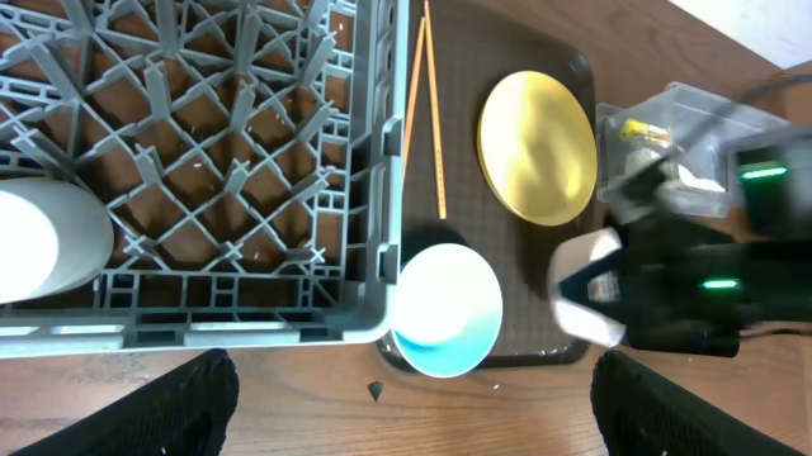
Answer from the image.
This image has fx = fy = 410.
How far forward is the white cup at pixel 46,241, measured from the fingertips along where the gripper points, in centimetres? About 11.0 cm.
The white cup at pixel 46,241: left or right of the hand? I'd say left.
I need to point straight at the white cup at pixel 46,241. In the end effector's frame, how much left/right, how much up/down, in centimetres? Shift 18.2 cm to the left and 2.4 cm down.
